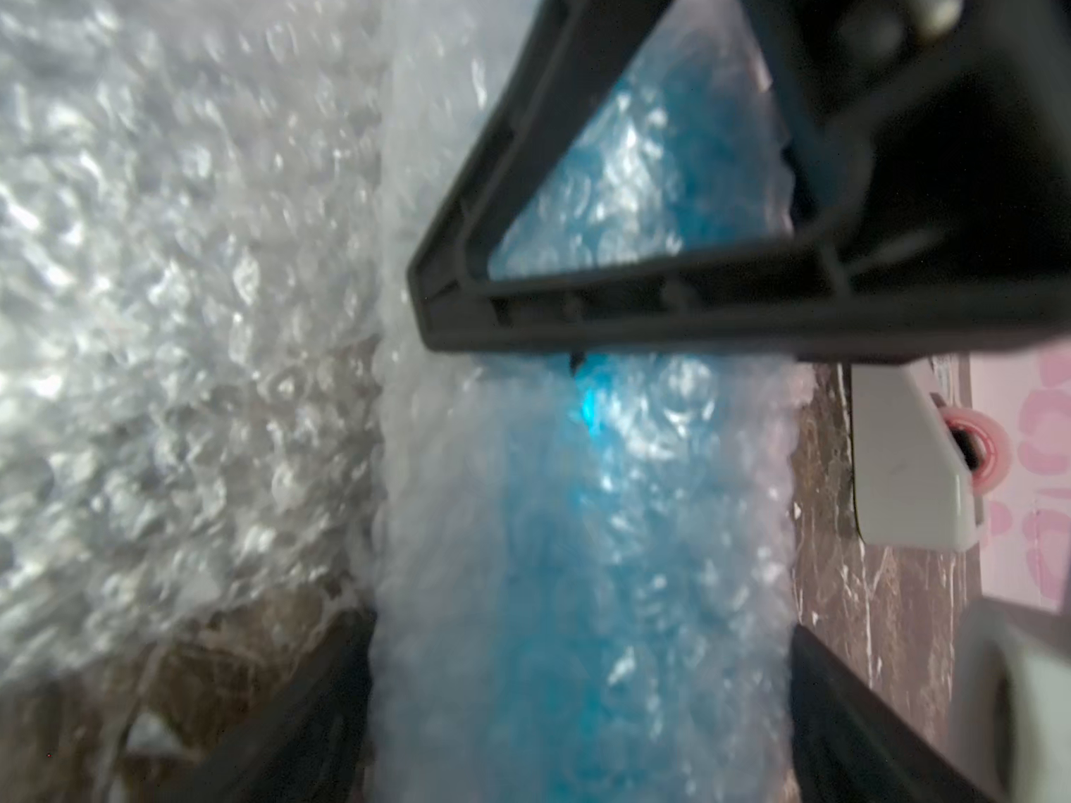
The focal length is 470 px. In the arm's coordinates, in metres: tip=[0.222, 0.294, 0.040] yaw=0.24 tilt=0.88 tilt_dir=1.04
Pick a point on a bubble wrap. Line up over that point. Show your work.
Bubble wrap: pixel (142, 106)
Spot straight below the gripper: (495, 609)
Offset right in the image ≈ -0.073 m
Offset up in the image ≈ 0.092 m
Image right, in the arm's axes = (cos(yaw), sin(yaw)) = (cos(0.24), sin(0.24)) = (0.971, 0.238)
Image up, in the arm's axes = (-sin(yaw), cos(yaw)) = (-0.238, 0.971)
Move = offset right × image right + offset up × image up = -0.073 × (0.971, 0.238) + 0.092 × (-0.238, 0.971) = (-0.093, 0.072) m
Target = tip + move = (0.222, 0.294) + (-0.093, 0.072) = (0.129, 0.366) m
Length of the move = √((-0.093)² + 0.072²) = 0.118 m
Lined up to begin with (within 0.02 m)? 0.118 ≥ 0.02, so no
